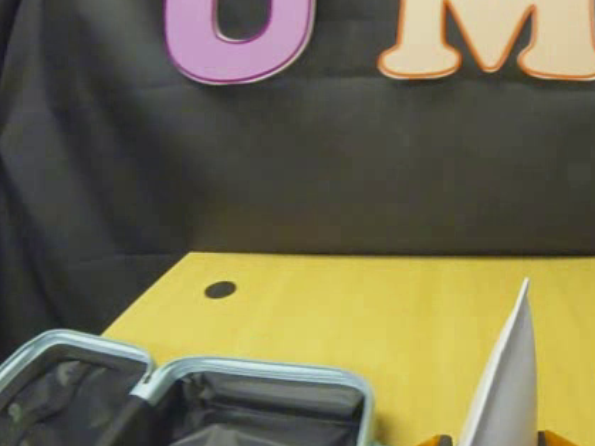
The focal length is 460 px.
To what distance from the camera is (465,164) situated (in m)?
0.668

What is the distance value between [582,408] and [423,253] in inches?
17.50

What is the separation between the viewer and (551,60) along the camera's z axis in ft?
1.854

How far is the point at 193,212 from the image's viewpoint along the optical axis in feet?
2.825

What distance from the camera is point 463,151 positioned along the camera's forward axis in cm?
66.0

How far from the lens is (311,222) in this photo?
799 millimetres

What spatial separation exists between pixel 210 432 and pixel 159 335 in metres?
0.261

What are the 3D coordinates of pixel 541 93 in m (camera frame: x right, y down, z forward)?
(0.349, -0.232, 0.586)

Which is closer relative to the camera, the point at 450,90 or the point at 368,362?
the point at 368,362

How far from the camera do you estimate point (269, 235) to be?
0.837m

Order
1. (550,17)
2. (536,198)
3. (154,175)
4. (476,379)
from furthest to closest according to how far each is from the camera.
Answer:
1. (154,175)
2. (536,198)
3. (550,17)
4. (476,379)

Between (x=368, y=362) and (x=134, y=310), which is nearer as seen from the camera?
(x=368, y=362)

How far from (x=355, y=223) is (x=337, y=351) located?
29.8 cm

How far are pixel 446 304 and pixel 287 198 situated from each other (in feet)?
1.127

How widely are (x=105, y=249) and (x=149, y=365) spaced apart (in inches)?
22.12

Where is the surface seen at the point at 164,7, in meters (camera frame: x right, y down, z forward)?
(-0.277, -0.406, 0.699)

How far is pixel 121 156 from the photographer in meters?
0.854

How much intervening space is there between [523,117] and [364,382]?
50.2 centimetres

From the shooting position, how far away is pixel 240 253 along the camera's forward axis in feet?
2.879

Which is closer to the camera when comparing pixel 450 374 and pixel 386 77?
pixel 450 374

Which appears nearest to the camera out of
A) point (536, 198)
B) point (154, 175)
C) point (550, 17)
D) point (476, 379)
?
point (476, 379)

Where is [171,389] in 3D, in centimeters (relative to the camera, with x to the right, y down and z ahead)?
(-14.6, 18.3, 43.4)

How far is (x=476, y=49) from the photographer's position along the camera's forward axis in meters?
0.591
